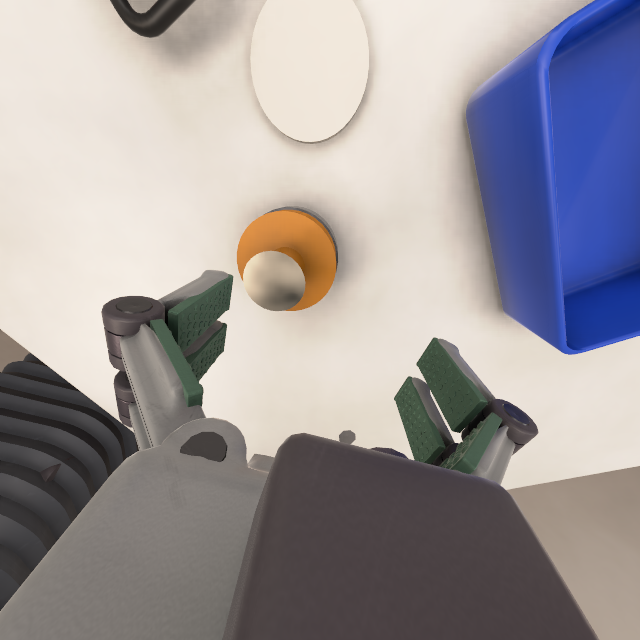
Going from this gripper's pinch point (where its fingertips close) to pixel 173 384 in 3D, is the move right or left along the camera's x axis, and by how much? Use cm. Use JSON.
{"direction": "left", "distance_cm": 3.7}

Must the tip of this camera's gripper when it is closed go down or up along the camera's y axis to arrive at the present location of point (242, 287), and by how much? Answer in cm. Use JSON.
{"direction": "up", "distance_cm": 5.2}

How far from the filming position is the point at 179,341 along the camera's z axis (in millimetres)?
85

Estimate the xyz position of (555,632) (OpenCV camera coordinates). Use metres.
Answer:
(0.019, 0.026, 0.019)

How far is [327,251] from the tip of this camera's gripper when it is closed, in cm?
9.0

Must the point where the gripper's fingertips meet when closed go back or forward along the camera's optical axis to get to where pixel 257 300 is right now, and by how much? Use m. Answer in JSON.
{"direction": "forward", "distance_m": 0.030}

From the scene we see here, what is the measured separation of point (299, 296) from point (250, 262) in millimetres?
40

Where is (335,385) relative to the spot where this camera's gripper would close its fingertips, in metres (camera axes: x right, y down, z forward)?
(0.020, 0.081, 0.198)

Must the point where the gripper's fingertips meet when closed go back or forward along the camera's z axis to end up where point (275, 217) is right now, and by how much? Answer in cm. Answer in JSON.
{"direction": "forward", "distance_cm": 4.6}

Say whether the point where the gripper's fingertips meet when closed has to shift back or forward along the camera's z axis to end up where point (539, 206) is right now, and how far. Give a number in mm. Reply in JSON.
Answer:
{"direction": "forward", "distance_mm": 18}

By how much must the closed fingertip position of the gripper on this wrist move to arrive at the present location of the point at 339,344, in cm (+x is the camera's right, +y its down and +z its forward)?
(2.3, 1.8, 16.4)

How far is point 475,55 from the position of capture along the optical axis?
0.567 feet

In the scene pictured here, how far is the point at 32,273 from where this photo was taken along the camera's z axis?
0.909 feet

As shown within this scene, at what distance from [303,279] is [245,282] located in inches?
1.60

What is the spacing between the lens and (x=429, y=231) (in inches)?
9.09

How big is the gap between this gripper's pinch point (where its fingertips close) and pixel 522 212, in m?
0.178

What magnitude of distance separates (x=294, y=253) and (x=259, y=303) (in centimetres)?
5.0

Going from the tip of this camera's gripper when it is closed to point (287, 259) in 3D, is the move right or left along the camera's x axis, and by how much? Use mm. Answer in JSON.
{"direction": "left", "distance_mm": 23}

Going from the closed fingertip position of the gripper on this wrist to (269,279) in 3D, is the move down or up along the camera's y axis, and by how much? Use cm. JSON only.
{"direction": "up", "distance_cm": 4.2}

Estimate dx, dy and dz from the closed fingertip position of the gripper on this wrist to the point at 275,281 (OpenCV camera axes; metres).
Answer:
(-0.033, -0.040, 0.023)
